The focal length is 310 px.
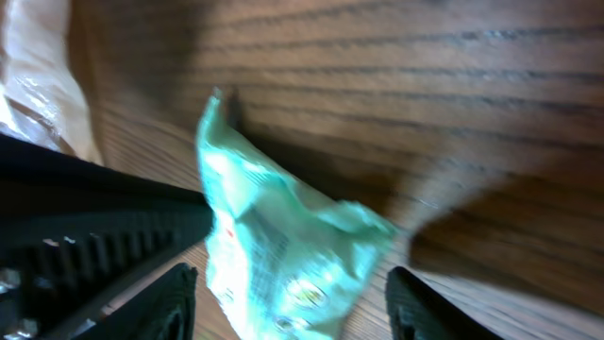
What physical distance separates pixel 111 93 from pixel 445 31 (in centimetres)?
17.8

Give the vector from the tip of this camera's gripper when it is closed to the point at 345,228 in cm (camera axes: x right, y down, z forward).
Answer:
(1.4, -1.7, -0.3)

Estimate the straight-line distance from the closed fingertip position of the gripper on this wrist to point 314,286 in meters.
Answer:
0.005

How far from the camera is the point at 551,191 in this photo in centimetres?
6.9

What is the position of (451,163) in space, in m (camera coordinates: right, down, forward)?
(0.040, -0.001, 0.079)

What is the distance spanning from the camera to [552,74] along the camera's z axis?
6.1 centimetres

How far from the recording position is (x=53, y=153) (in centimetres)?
9.9

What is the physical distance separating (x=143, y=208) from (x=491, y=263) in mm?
107

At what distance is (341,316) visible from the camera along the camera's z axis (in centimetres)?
10.4

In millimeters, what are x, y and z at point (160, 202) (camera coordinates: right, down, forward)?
(-49, 12, 108)

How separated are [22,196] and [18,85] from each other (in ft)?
0.461

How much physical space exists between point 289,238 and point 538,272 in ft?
0.220

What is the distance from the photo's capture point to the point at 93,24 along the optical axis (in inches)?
6.18

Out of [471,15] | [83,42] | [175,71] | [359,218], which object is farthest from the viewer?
[83,42]

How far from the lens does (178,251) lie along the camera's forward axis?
0.396ft

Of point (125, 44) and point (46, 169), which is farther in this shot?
point (125, 44)

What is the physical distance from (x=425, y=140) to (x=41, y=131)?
0.219m

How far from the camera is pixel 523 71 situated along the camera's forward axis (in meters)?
0.063

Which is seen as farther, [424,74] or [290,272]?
[290,272]

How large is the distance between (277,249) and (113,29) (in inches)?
5.34

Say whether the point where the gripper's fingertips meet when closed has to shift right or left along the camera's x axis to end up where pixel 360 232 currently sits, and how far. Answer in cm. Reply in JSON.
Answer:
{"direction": "right", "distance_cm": 1.9}

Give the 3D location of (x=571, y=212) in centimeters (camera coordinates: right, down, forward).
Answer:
(6.1, 1.0, 6.8)

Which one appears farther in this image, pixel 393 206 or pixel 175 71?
pixel 175 71

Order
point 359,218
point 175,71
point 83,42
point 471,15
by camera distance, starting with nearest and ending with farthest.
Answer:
point 471,15 < point 359,218 < point 175,71 < point 83,42

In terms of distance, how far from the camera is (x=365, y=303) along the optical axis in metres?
0.120

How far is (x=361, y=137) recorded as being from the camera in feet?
0.301

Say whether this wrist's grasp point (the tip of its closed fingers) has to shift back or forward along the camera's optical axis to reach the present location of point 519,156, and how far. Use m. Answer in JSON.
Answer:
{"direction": "back", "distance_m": 0.025}
